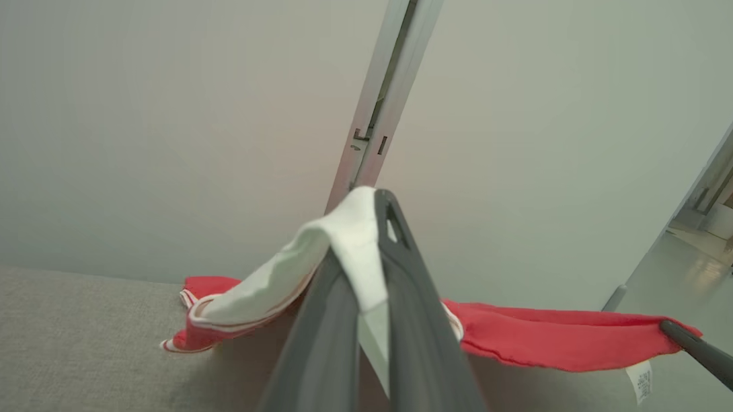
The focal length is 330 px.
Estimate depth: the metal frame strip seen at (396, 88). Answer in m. 0.541
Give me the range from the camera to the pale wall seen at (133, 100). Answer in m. 0.439
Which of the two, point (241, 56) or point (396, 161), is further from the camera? point (396, 161)
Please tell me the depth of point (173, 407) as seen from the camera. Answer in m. 0.214
